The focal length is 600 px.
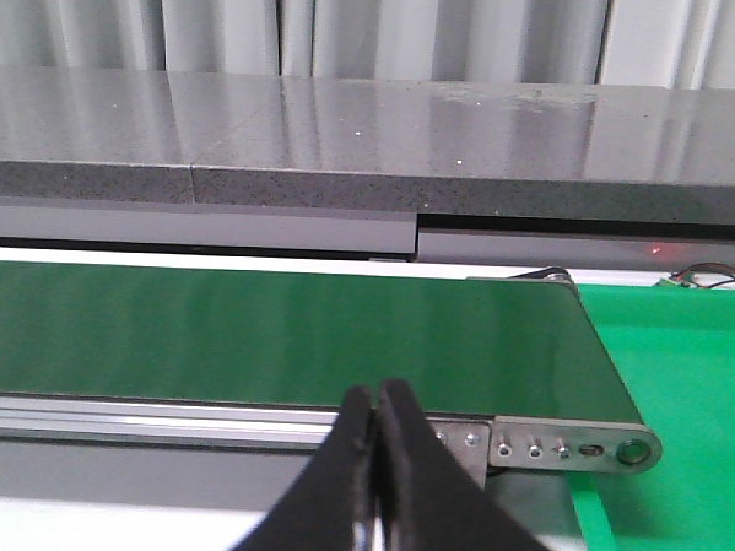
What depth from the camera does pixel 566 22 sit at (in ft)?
3.718

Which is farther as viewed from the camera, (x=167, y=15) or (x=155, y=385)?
(x=167, y=15)

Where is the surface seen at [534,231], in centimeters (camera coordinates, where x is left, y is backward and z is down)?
(-17.1, -61.8, -4.5)

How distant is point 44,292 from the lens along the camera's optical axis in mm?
406

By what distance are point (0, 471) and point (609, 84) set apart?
1134mm

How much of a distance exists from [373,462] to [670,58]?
1.227m

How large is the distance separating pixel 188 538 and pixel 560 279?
293 mm

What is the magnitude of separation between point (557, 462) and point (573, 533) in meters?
0.054

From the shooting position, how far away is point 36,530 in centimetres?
32.2

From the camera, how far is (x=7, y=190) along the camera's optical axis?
609mm

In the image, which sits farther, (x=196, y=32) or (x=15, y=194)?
(x=196, y=32)

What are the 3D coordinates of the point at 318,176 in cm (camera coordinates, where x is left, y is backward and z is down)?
(4.7, -58.1, -9.6)

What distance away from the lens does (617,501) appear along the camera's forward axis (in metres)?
0.341

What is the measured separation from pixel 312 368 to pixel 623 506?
0.188 metres

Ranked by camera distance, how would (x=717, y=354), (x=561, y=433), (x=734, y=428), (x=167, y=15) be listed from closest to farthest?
(x=561, y=433)
(x=734, y=428)
(x=717, y=354)
(x=167, y=15)

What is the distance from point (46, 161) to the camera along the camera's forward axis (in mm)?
592

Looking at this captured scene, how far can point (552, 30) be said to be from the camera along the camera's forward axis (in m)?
1.154

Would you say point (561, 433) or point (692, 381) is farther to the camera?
point (692, 381)

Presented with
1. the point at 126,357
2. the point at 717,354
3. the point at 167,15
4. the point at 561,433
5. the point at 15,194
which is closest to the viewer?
the point at 561,433

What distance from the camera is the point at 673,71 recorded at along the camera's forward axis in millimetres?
1104

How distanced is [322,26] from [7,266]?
850 millimetres

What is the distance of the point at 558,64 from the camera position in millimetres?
1170

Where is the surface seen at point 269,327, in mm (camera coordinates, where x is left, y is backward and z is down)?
(60, -373, 32)
